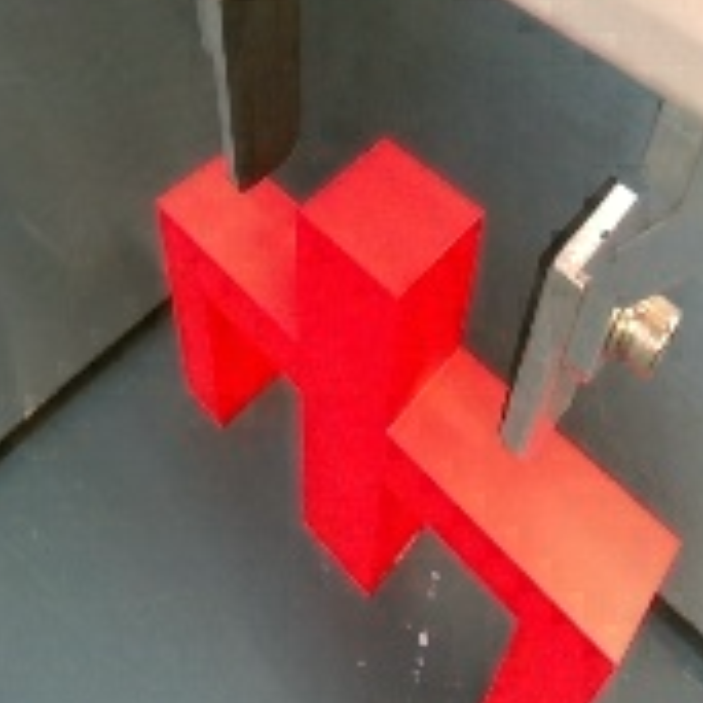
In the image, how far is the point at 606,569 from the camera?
139 mm

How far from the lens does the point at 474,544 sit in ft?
0.486

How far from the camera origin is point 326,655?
19.5cm

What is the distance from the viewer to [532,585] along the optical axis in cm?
13.9

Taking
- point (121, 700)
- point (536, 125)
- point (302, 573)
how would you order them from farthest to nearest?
point (536, 125)
point (302, 573)
point (121, 700)

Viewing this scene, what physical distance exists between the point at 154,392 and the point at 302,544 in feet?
0.248

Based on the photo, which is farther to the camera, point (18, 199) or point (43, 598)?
point (18, 199)

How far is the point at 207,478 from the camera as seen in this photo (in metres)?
0.226

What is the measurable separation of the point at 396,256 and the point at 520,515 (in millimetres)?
52

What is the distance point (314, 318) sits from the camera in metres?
0.159

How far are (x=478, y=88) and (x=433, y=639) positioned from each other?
14.8 centimetres

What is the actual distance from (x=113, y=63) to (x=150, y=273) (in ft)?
0.200

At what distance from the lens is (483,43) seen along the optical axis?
9.54 inches

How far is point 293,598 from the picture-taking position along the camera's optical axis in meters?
0.205

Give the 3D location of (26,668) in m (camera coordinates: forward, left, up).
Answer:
(0.188, 0.098, -0.072)

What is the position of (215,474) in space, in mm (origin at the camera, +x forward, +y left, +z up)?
(227, 48, -33)

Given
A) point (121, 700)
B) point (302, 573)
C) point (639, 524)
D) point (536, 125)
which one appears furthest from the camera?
point (536, 125)

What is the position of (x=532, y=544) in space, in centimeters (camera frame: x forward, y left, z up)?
(14.2, -4.0, -3.2)

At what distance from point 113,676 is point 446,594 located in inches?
4.16

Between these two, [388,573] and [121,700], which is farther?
[388,573]

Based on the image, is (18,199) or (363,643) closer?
(363,643)

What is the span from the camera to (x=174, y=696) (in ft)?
0.612

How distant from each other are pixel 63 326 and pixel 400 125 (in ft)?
0.459
